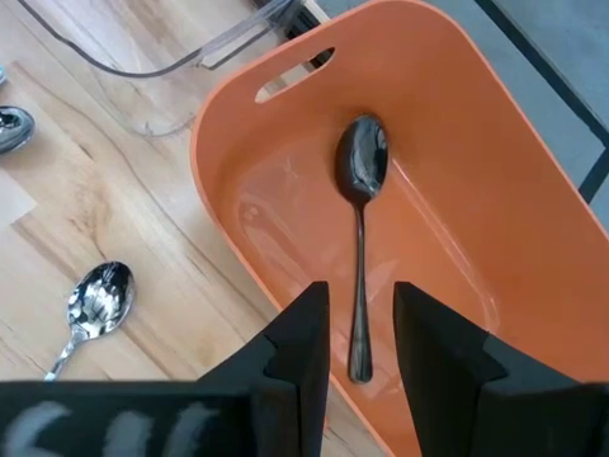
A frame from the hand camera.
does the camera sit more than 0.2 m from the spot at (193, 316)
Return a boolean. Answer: true
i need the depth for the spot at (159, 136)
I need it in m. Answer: Maybe 0.301 m.
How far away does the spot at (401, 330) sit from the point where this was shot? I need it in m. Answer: Close to 0.092 m.
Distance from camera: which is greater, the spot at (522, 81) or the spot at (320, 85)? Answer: The spot at (522, 81), by depth.
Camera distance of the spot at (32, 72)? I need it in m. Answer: 0.287 m, roughly.
